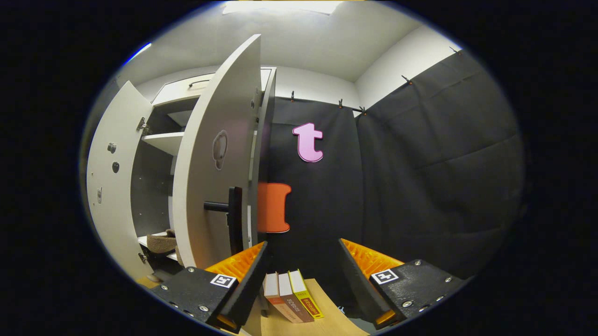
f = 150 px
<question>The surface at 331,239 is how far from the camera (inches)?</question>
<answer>The surface at 331,239 sits about 30.0 in away.</answer>
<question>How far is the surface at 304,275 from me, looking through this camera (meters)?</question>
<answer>It's about 0.710 m away.</answer>
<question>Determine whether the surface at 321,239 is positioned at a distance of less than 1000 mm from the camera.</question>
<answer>Yes</answer>
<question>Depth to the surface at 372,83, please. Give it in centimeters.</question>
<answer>It's 124.5 cm away.</answer>
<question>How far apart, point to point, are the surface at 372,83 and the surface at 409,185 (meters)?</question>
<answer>Straight line: 1.398 m.</answer>
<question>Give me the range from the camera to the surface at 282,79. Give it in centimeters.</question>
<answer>That's 136.0 cm.</answer>
